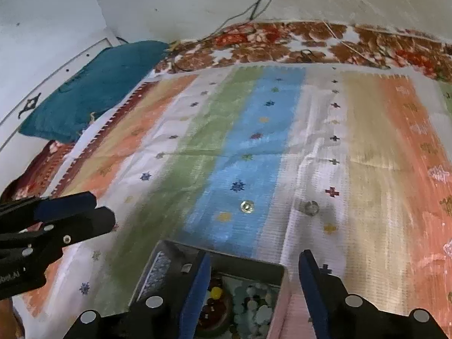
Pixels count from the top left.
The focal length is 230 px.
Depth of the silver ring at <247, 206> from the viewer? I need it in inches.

12.7

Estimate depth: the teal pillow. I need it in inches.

24.9

